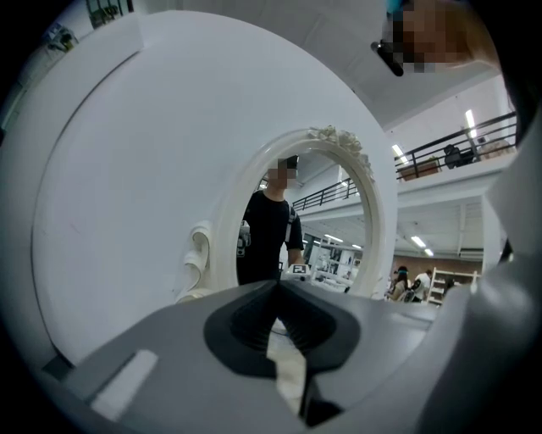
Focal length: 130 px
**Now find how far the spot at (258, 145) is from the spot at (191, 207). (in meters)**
0.203 meters

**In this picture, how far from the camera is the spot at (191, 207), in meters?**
0.231 meters

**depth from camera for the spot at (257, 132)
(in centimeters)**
28.1 centimeters

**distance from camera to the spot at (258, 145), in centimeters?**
27.8 centimeters

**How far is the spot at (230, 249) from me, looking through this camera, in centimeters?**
23.1 centimeters

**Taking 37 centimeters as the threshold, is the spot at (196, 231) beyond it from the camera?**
nope

